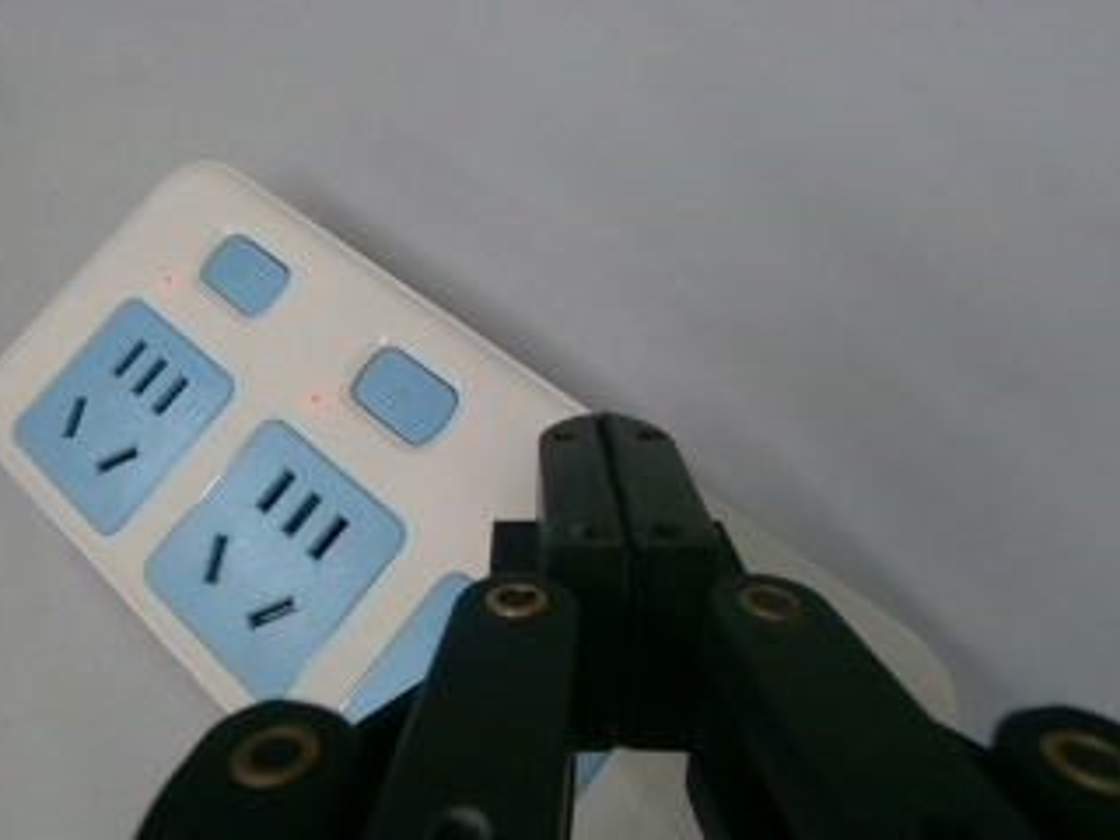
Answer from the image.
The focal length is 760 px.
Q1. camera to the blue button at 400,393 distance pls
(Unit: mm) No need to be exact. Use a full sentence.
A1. The camera is separated from the blue button at 400,393 by 125 millimeters.

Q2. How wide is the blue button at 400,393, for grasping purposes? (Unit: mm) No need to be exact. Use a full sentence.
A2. The blue button at 400,393 is approximately 11 millimeters in width.

